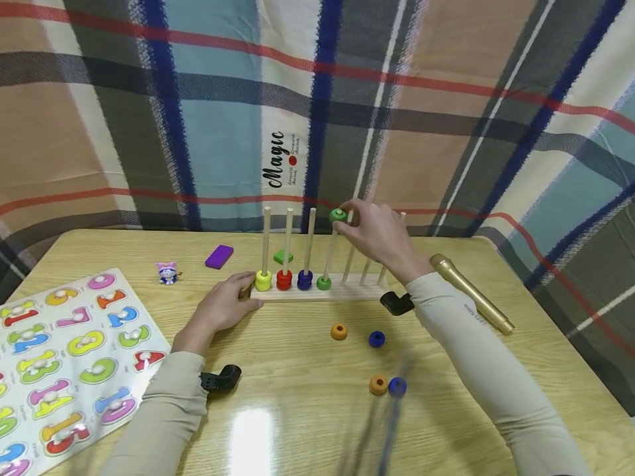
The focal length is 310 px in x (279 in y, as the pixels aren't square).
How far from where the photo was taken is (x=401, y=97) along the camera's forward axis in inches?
21.32

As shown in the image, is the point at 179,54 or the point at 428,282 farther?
the point at 179,54

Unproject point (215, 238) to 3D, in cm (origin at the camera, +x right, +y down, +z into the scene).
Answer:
(-22.0, 0.2, 72.0)

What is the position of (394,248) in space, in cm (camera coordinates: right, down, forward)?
(10.1, 1.5, 40.2)

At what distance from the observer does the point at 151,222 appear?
29.21 inches

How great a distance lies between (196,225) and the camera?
2.428 ft

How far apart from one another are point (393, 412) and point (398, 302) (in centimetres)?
18.8

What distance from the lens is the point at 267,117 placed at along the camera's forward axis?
0.598 m

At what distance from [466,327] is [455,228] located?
0.501 metres

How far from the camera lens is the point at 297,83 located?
52.7cm

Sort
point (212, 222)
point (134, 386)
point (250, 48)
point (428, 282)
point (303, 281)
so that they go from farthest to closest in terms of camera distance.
point (212, 222) > point (303, 281) > point (250, 48) > point (134, 386) > point (428, 282)

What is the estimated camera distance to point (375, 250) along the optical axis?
0.408 metres

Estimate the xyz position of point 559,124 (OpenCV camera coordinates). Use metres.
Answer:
(0.451, -0.237, 0.536)

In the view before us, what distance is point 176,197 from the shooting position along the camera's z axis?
0.684 m

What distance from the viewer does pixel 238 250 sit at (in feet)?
2.295

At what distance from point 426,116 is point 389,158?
0.361 ft

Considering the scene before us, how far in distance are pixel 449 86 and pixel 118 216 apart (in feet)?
2.371

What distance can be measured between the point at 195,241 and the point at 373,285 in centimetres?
39.3

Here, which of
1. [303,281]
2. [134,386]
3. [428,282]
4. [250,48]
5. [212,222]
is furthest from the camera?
[212,222]

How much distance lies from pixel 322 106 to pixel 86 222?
57.4 cm

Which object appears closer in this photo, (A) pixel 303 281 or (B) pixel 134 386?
(B) pixel 134 386

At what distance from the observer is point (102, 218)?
0.732 metres

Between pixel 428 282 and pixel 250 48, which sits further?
pixel 250 48
